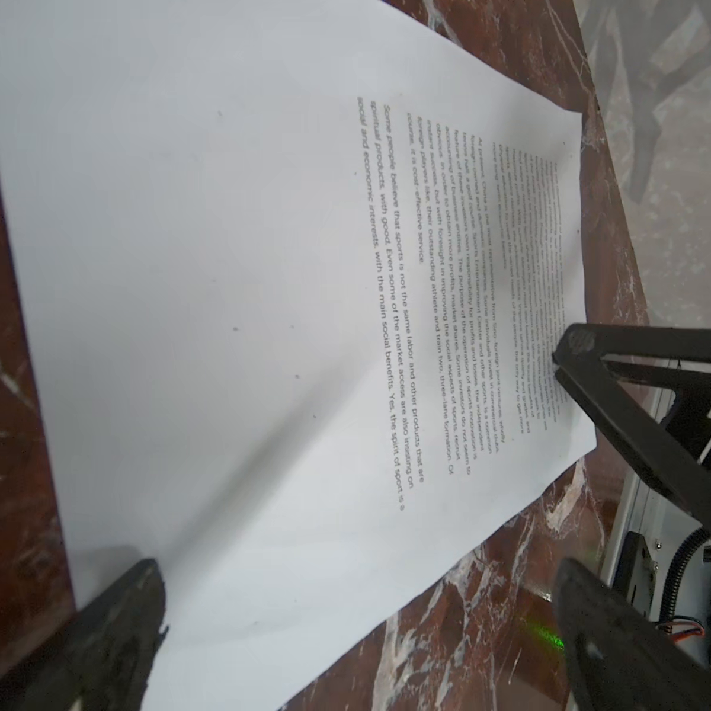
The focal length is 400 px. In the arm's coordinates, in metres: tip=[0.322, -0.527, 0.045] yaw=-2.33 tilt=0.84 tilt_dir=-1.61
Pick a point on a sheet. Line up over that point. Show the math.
Sheet: pixel (292, 196)
Going straight down, the gripper lands at: (278, 538)
Gap right in the image ≈ 0.002 m
Gap up in the image ≈ 0.097 m
Image right, in the arm's axes = (cos(yaw), sin(yaw)) = (cos(-2.33), sin(-2.33)) = (-0.688, -0.725)
Image up, in the arm's axes = (-sin(yaw), cos(yaw)) = (0.725, -0.688)
Move = gap right × image right + gap up × image up = 0.002 × (-0.688, -0.725) + 0.097 × (0.725, -0.688) = (0.069, -0.068) m
New position = tip + move = (0.322, -0.527) + (0.069, -0.068) = (0.391, -0.595) m
Distance to move = √(0.069² + (-0.068)²) = 0.097 m
Lined up before the move (within 0.02 m)? 0.097 ≥ 0.02, so no
